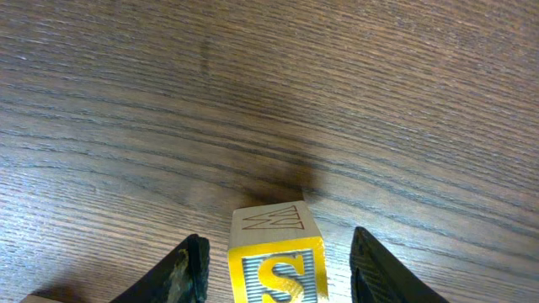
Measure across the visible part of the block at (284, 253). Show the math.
Actual size ≈ 2.9 cm
Edges: (228, 258), (324, 250)
Size in the image = √((324 − 228)² + (258 − 250)²) = 96 px
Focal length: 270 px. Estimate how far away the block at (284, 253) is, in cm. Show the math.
Distance = focal length × actual size / size in the image = 270 × 2.9 / 96 = 8.2 cm
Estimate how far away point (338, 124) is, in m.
0.109
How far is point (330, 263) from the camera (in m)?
0.120
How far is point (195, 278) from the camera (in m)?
0.092
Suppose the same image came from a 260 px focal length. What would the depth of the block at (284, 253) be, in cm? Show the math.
Distance = focal length × actual size / size in the image = 260 × 2.9 / 96 = 7.9 cm
